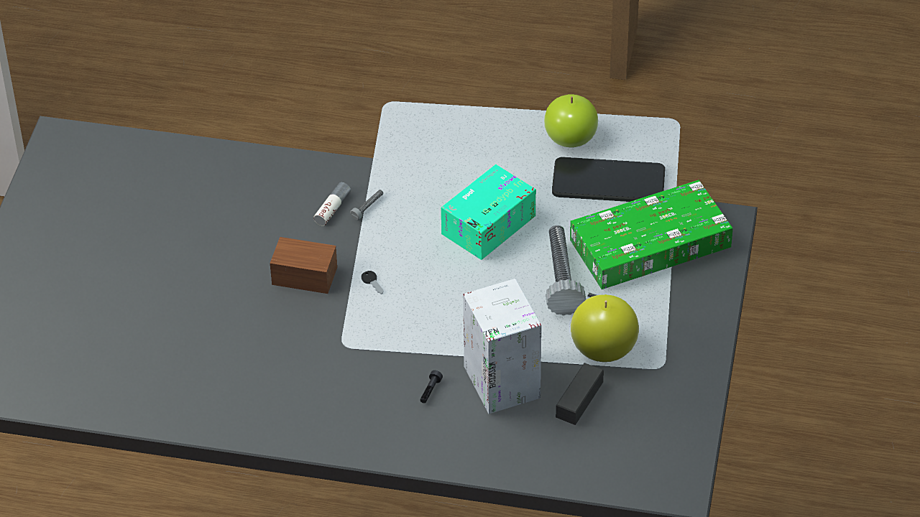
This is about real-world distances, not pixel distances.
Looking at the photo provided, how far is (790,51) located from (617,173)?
164.2cm

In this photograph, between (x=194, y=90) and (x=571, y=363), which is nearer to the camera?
(x=571, y=363)

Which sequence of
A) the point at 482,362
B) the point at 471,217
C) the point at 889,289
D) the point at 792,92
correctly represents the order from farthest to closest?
the point at 792,92 → the point at 889,289 → the point at 471,217 → the point at 482,362

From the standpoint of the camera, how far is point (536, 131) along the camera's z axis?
336.3 centimetres

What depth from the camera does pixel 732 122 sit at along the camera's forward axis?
15.515ft

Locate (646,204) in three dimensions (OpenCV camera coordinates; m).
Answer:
(0.232, -0.068, 3.220)

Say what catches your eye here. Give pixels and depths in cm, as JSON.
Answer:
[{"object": "box", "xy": [650, 234], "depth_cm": 318.5}]

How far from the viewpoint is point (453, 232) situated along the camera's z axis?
10.549 feet

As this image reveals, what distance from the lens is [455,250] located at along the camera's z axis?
3.219 meters

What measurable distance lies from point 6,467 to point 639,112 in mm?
1346

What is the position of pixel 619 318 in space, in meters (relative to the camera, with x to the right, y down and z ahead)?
(0.187, 0.071, 3.043)

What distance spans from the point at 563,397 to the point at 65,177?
742 mm

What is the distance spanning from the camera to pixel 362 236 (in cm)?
323.7

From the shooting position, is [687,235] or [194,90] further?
[194,90]

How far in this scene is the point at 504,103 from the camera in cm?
477.0

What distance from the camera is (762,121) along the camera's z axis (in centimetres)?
472.9

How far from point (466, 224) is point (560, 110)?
0.735ft

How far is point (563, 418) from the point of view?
119.15 inches
